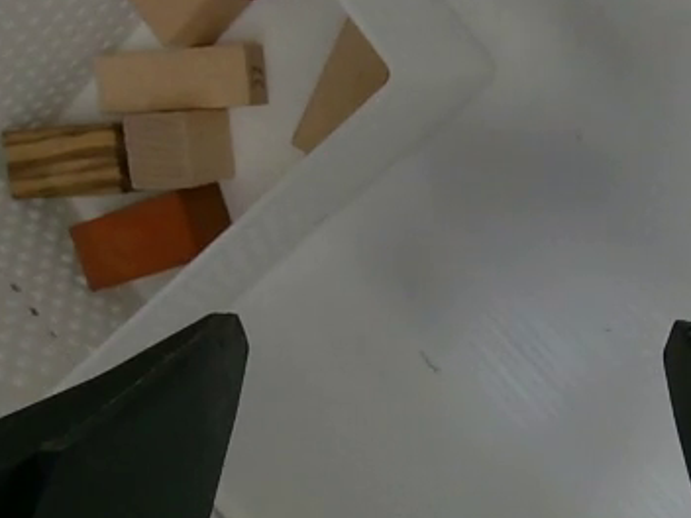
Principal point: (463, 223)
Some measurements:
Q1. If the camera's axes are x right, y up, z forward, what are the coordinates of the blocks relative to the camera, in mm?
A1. (-115, 31, 305)

